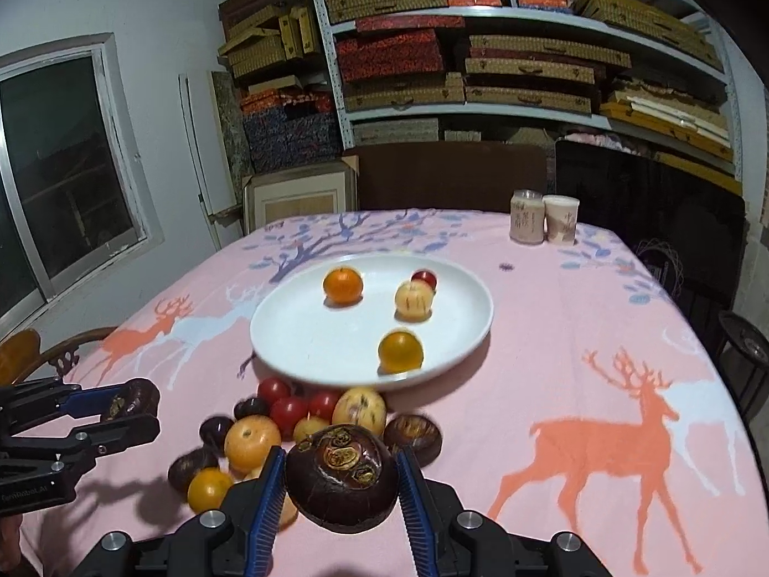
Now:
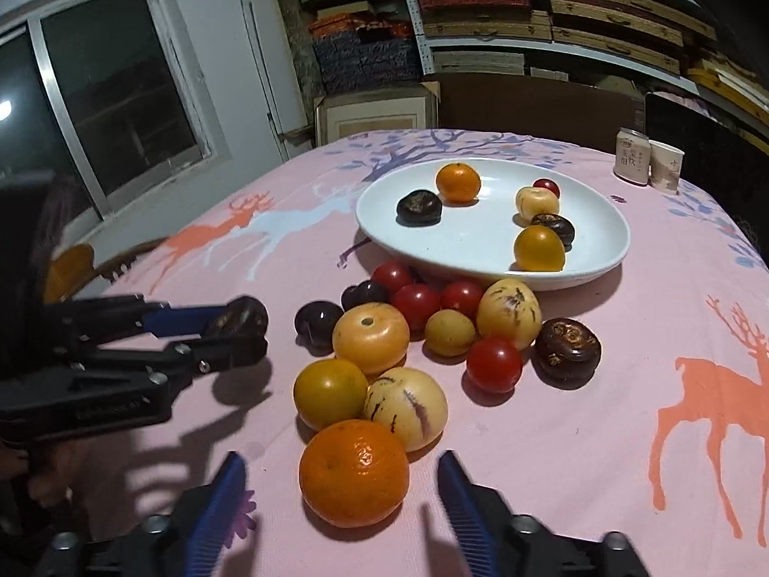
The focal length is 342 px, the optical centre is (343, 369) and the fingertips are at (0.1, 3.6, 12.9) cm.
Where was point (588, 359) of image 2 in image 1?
[428, 445]
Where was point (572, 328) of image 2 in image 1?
[413, 421]
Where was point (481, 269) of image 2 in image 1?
[337, 382]
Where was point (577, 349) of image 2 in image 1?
[417, 439]
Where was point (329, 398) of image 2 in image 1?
[210, 501]
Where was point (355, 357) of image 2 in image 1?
[239, 462]
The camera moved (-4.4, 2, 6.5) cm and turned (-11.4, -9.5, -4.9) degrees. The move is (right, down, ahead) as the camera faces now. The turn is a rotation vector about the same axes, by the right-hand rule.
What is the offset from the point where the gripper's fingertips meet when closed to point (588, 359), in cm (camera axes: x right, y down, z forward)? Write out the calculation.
In image 1: (428, 445)
Lens distortion: too large to triangulate
Depth by eye ~ 15.1 cm
Right of the camera ~ 13.4 cm
Down from the camera ~ -0.5 cm
From the fingertips = (right, down, depth) - fingertips = (13.4, -0.5, 15.1) - (0.1, 3.6, 12.9) = (13.3, -4.1, 2.2) cm
If I closed now, would that point be between the fingertips? no
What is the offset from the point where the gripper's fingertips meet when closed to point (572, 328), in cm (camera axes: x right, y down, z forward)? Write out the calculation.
In image 1: (413, 421)
Lens distortion: too large to triangulate
Depth by eye ~ 16.3 cm
Right of the camera ~ 13.2 cm
Down from the camera ~ -2.4 cm
From the fingertips = (right, down, depth) - fingertips = (13.2, -2.4, 16.3) - (0.1, 3.6, 12.9) = (13.1, -6.0, 3.4) cm
If I closed now, would that point be between the fingertips? no
